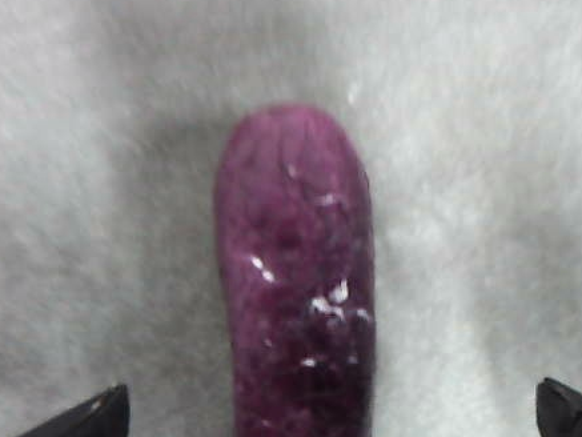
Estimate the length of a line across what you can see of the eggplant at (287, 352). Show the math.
Actual size ~ 3.4 cm
Opposite edges: (232, 355), (374, 348)
Size in the image = sqrt((374 - 232)**2 + (355 - 348)**2) = 142 px
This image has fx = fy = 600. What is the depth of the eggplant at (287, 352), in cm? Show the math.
Depth = focal length * actual size / size in the image = 600 * 3.4 / 142 = 14.4 cm
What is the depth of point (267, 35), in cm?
18.7
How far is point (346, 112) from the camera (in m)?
0.184
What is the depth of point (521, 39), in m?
0.189
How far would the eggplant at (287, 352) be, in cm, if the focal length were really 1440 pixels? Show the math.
Depth = focal length * actual size / size in the image = 1440 * 3.4 / 142 = 34.5 cm
